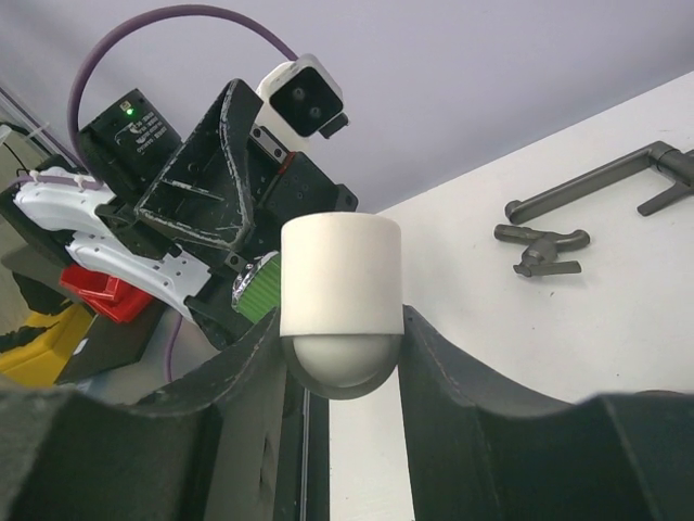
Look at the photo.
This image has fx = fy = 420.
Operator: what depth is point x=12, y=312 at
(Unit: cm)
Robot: About 232.2 cm
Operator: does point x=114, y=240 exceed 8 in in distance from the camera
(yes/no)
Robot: Yes
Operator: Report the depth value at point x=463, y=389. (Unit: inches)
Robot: About 3.1 in
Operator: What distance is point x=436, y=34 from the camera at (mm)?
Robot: About 611 mm
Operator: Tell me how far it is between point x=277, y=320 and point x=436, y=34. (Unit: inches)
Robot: About 24.2 in
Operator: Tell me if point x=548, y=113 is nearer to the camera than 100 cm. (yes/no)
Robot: Yes
